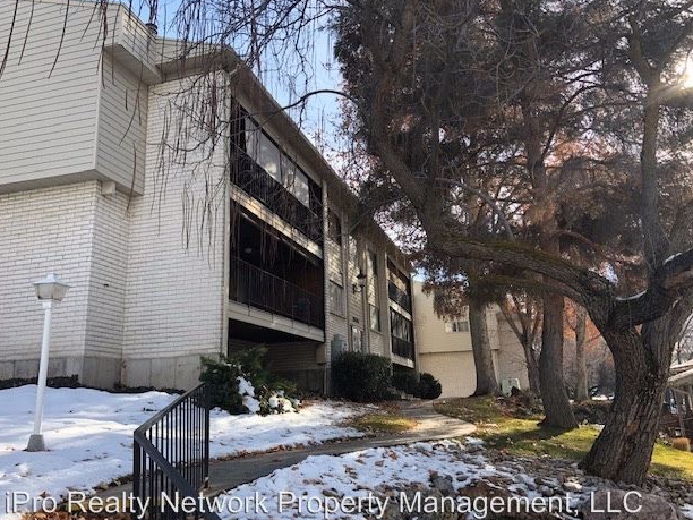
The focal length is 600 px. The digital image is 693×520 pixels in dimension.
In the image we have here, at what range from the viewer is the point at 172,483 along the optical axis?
3.45 m

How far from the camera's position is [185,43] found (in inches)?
179

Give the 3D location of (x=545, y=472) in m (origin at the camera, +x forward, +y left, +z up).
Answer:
(7.64, -2.56, -2.74)

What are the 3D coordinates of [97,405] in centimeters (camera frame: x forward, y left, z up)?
(1016, 423, -247)

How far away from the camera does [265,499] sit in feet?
17.6

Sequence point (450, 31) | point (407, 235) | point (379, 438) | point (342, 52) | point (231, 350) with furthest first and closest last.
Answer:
point (231, 350)
point (407, 235)
point (379, 438)
point (342, 52)
point (450, 31)

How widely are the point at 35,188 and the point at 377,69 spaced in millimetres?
9188

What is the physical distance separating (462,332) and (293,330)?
88.0 ft

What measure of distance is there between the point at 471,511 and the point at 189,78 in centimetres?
525

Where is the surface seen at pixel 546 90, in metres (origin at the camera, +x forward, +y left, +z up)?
(9.70, -3.26, 2.77)

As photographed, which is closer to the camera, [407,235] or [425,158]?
[425,158]

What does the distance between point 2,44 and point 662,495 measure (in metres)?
15.1

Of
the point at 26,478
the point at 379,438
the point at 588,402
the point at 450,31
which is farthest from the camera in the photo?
the point at 588,402

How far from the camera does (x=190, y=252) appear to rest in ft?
43.7

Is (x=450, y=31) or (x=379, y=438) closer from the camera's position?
(x=450, y=31)

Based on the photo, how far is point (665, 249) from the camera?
779cm

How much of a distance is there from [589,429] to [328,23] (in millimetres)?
10986

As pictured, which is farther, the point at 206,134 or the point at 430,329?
the point at 430,329

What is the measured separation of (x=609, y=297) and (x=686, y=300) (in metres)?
1.30

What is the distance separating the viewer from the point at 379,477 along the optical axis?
21.2 ft

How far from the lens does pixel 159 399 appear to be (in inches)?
443

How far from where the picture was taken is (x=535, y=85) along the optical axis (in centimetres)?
878

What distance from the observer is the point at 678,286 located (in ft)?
21.5
